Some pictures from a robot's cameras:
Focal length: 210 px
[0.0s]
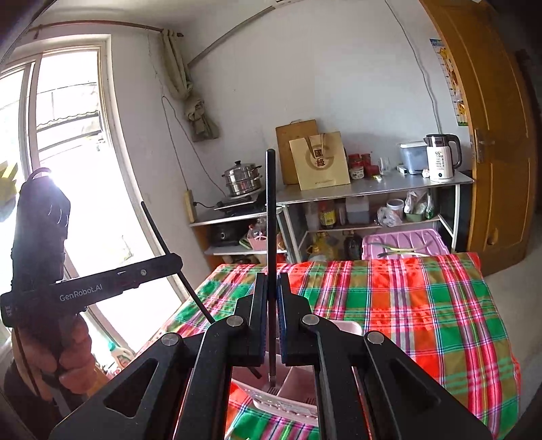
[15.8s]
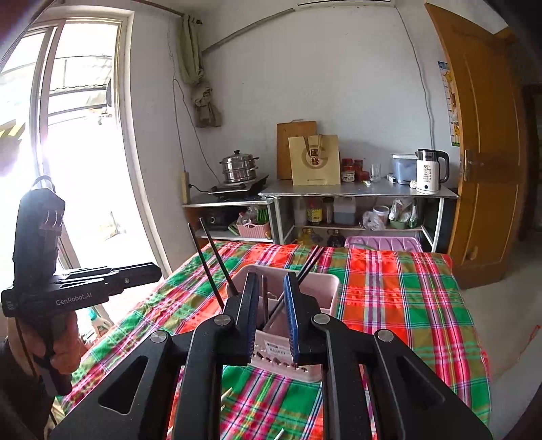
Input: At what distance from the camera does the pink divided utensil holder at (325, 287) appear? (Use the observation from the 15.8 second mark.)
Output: 276 mm
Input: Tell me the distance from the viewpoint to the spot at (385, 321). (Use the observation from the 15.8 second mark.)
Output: 315 mm
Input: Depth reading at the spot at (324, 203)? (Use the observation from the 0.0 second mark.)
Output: 1400 mm
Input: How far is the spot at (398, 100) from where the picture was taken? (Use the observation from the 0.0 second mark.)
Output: 998 mm
